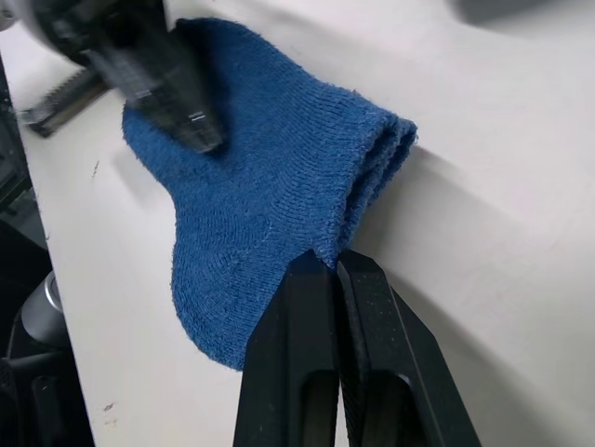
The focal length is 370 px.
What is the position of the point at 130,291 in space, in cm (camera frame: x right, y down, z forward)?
(-7.1, 2.9, 15.5)

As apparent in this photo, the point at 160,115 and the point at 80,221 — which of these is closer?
the point at 160,115

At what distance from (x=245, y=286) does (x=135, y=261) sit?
2.83 inches

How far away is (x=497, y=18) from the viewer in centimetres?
13.7

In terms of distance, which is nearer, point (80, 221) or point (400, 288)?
point (400, 288)

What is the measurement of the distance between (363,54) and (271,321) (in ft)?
0.428

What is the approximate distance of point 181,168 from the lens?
0.154m

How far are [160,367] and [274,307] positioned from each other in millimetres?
84

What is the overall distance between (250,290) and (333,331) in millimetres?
54

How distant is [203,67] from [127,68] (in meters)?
0.035

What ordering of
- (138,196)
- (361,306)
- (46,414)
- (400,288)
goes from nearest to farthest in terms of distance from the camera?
(361,306), (400,288), (138,196), (46,414)

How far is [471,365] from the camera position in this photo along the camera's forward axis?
96 mm

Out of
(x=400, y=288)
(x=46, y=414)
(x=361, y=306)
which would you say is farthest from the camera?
(x=46, y=414)

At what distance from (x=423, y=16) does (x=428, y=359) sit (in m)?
0.146

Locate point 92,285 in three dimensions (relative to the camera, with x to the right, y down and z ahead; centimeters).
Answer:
(-9.5, 2.9, 16.8)

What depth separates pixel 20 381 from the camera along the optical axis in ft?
0.821

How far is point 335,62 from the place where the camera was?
0.160 metres

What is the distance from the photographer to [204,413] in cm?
11.8

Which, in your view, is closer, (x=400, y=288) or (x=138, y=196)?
(x=400, y=288)

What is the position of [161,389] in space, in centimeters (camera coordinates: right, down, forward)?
(-4.9, 6.0, 13.0)

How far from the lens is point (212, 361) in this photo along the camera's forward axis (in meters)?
0.123

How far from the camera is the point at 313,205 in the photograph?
105 mm

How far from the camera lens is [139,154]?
172 millimetres
